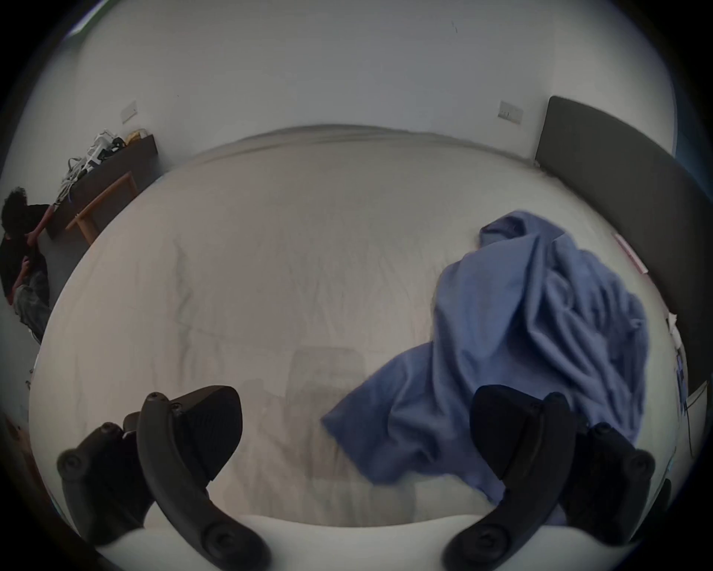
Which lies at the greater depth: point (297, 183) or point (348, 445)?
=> point (297, 183)
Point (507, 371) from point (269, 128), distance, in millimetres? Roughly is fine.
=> 1196
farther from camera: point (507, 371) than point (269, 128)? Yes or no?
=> No.
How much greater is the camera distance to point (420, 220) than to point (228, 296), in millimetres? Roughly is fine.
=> 86
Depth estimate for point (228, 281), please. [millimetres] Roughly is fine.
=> 188
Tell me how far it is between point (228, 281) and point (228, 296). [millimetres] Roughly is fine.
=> 21
